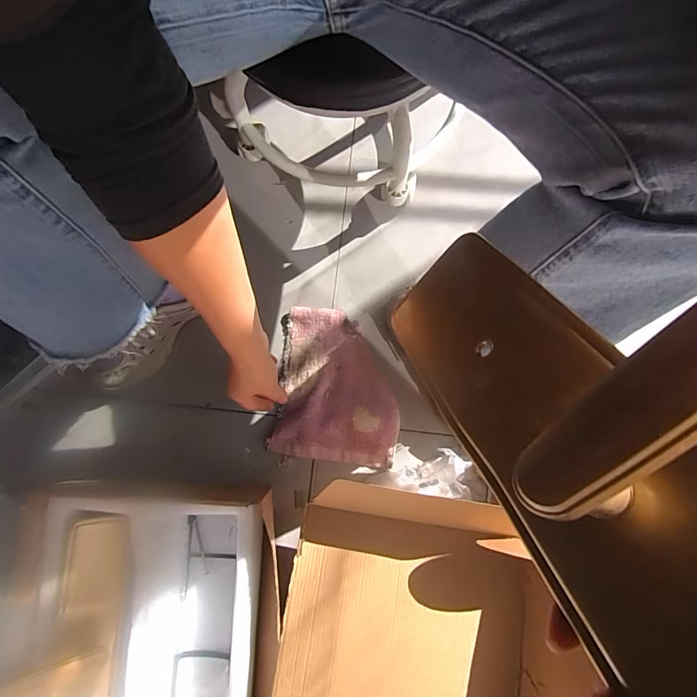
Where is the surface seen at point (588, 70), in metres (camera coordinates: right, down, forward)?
(0.133, -0.155, 0.225)

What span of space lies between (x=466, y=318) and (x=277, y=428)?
398 mm

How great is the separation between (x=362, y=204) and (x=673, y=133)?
0.478 m

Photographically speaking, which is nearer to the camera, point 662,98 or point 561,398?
point 561,398

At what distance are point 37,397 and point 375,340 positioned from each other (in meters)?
0.493

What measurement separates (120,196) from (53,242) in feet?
0.465

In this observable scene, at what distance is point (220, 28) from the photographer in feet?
1.061

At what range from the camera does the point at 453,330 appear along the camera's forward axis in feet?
0.757

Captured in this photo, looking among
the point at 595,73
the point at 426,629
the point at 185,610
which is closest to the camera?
the point at 595,73

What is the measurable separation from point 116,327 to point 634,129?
1.577 ft

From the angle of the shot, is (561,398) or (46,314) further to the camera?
(46,314)

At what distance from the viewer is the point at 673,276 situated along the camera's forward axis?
24.9 centimetres

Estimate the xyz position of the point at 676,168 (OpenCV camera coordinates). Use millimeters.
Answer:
(160, -88, 197)

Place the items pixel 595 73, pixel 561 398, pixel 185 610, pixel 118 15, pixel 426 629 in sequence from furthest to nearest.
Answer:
pixel 185 610 > pixel 426 629 > pixel 595 73 > pixel 118 15 > pixel 561 398

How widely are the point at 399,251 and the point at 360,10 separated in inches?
12.63

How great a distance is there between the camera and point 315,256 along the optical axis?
62.4cm

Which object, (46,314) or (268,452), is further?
(268,452)

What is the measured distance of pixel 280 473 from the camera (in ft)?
1.864

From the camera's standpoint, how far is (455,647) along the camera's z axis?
0.438 meters

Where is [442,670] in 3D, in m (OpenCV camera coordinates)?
(0.100, 0.345, 0.433)

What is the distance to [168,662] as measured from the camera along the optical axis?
506mm

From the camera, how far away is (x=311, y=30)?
36.6 cm

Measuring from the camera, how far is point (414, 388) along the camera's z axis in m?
0.594
